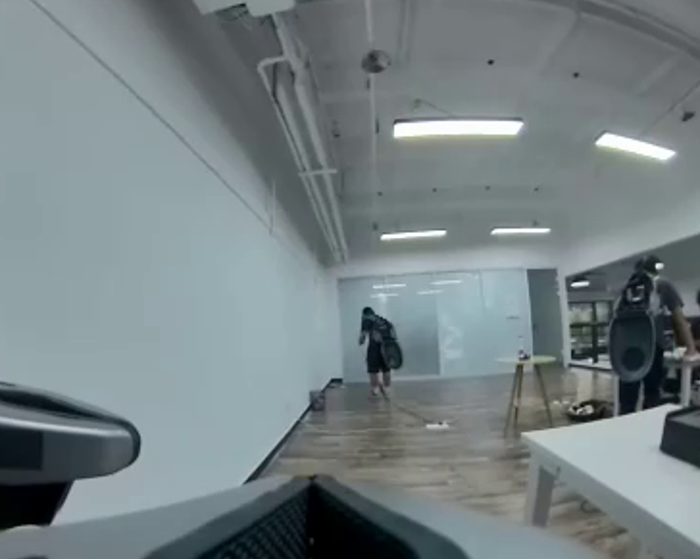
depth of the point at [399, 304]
572.5 centimeters
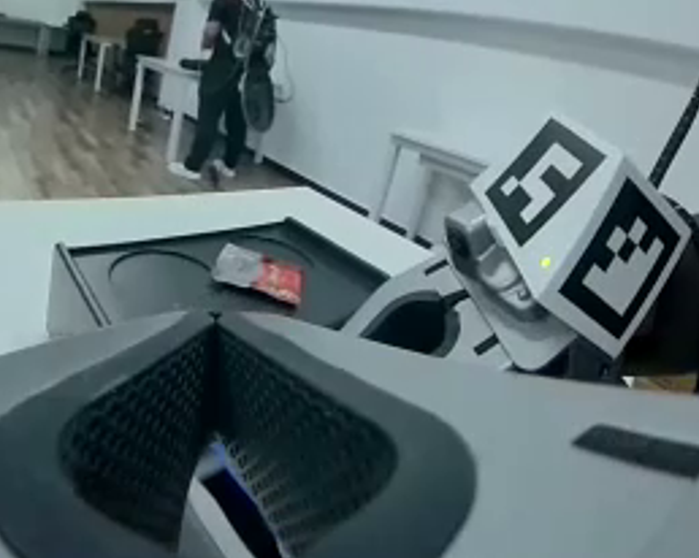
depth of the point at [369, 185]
290.6 centimeters
